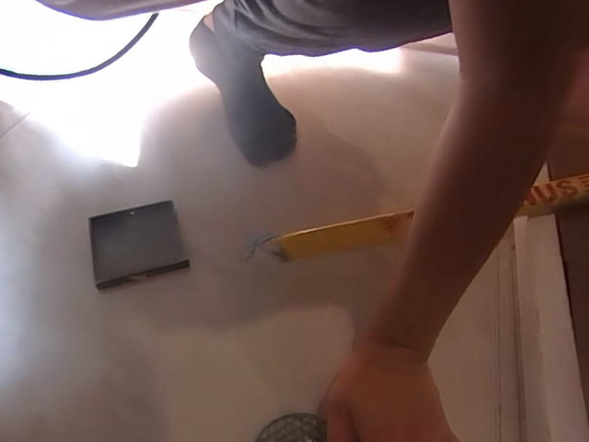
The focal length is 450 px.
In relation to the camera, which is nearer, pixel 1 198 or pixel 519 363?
pixel 519 363

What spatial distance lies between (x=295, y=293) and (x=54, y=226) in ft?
0.874

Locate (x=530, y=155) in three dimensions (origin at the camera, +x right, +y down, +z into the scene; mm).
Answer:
(156, -43, 298)

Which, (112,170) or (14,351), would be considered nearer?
(14,351)

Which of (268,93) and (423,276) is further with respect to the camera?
(268,93)

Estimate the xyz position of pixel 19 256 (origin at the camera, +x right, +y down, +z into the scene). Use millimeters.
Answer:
(-272, 35, 447)

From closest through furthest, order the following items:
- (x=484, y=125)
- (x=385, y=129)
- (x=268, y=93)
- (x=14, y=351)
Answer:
(x=484, y=125) < (x=14, y=351) < (x=268, y=93) < (x=385, y=129)

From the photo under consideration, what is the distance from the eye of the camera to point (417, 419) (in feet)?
1.044

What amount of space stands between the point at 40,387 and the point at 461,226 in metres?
0.346

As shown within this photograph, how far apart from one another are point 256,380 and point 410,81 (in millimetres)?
491

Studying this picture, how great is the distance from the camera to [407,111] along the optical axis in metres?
0.657

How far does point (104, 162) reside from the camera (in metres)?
0.538

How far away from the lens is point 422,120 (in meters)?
0.646

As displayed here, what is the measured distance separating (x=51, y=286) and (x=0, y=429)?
0.130 m

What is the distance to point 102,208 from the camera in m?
0.492

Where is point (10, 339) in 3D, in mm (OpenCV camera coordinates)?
(-242, 101, 386)

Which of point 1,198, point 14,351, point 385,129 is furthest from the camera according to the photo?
point 385,129

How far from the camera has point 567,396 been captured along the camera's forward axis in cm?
34.2

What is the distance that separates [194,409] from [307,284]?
0.473 ft

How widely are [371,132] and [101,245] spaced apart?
407 mm

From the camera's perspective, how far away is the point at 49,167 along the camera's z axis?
1.737 feet

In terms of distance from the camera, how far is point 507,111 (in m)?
0.292

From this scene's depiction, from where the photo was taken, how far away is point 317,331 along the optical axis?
15.48 inches
